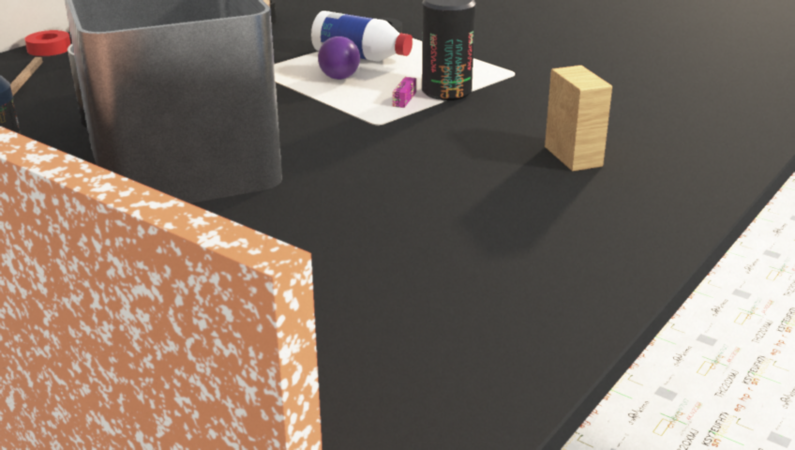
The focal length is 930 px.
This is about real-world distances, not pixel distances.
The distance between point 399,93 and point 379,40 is 6 in.
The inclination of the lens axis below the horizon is 29°.
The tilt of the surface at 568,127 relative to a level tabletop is 90°.
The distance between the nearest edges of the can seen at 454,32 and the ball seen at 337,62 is 4 in.
